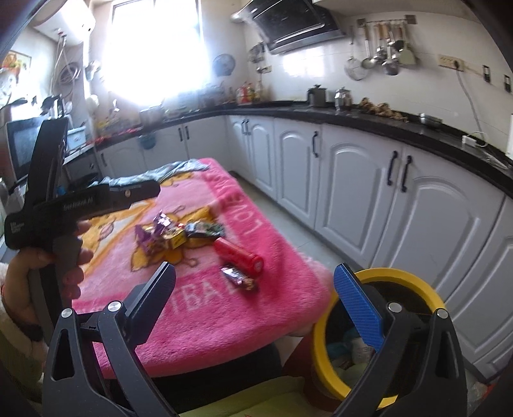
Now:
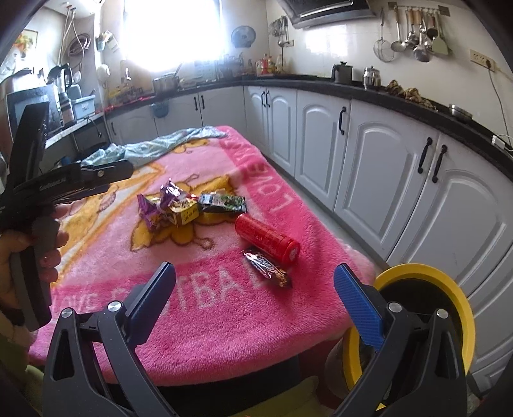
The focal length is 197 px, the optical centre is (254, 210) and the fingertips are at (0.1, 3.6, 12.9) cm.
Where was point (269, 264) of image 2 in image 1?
[241, 274]
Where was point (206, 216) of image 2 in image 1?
[192, 241]
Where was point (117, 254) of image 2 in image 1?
[120, 274]
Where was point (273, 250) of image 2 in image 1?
[242, 264]
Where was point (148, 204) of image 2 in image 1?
[144, 233]
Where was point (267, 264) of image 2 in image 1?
[239, 275]
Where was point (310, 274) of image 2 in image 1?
[273, 280]
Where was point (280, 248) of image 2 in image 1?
[247, 262]
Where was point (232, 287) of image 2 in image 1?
[213, 294]
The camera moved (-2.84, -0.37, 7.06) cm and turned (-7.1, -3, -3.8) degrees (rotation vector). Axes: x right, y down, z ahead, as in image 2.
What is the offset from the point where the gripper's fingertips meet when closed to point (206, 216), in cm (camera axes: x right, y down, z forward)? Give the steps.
Same point in image 1: (192, 241)
Lens distortion: small
Corrected for the turn = (192, 241) rotated by (7.1, 3, 3.8) degrees = (203, 212)
Disparity in y = 212 - 216 = -4 px, too small to triangulate
Depth by eye: about 31.7 cm
Right of the camera: about -7.9 cm
Down from the camera: about 0.9 cm
From the fingertips = (right, down, depth) - fingertips = (-7.9, 0.9, 31.7) - (0.1, 3.6, 12.9) = (-8.0, -2.7, 18.8) cm
Would closing now pinch that exact spot? no
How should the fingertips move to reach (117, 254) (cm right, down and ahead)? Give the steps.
Same point in image 1: (120, 274)
Lens distortion: too large to triangulate
Depth by eye: about 25.3 cm
Right of the camera: about -21.9 cm
Down from the camera: about 6.9 cm
From the fingertips = (right, down, depth) - fingertips = (-21.9, 6.9, 25.3) - (0.1, 3.6, 12.9) = (-22.0, 3.3, 12.4) cm
Would closing now pinch that exact spot? no
